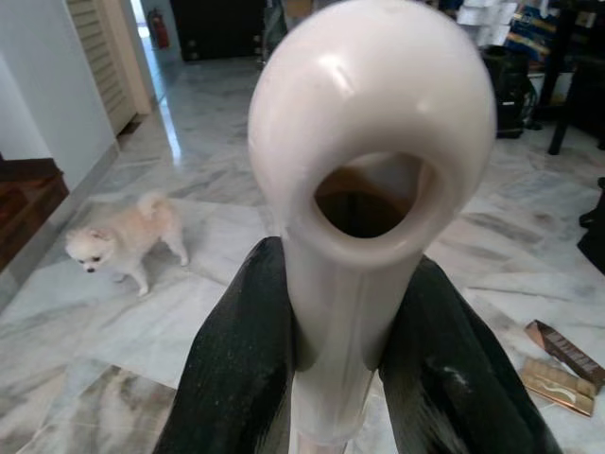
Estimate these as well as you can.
From the camera's point of view, is the spot at pixel column 48, row 359 or the spot at pixel column 341, row 377 farther away? Between the spot at pixel column 341, row 377 and the spot at pixel column 48, row 359, the more distant from the lens is the spot at pixel column 48, row 359.
From the camera's point of view, is the spot at pixel column 350, row 412 or the spot at pixel column 277, row 337 farther away? Between the spot at pixel column 277, row 337 and the spot at pixel column 350, row 412, the more distant from the lens is the spot at pixel column 350, row 412.
From the camera's point of view, is the spot at pixel column 109, row 235 or the spot at pixel column 573, row 440 farther away? Between the spot at pixel column 573, row 440 and the spot at pixel column 109, row 235, the more distant from the lens is the spot at pixel column 109, row 235.
depth of the spot at pixel column 396, row 427 From where the picture was taken, the spot at pixel column 396, row 427 is about 0.071 m away.
